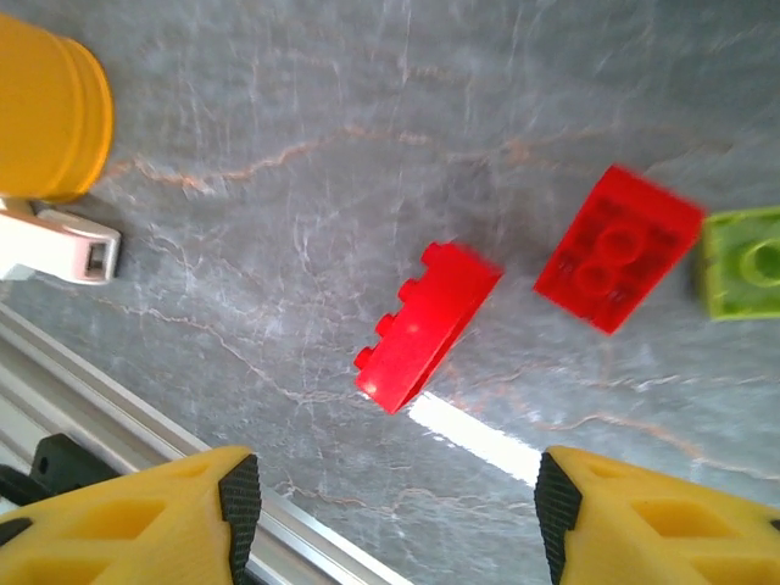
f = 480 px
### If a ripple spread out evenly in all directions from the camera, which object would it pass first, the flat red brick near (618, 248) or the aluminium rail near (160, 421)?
the flat red brick

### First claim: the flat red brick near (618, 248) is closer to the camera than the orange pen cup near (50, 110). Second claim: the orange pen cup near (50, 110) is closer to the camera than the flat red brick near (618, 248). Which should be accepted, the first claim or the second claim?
the first claim

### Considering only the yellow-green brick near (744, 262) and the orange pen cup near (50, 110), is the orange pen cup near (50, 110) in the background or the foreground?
the background

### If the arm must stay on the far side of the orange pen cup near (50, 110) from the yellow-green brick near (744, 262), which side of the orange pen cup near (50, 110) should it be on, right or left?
left

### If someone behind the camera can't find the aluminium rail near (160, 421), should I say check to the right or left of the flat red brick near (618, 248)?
left

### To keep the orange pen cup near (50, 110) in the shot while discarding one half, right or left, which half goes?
right

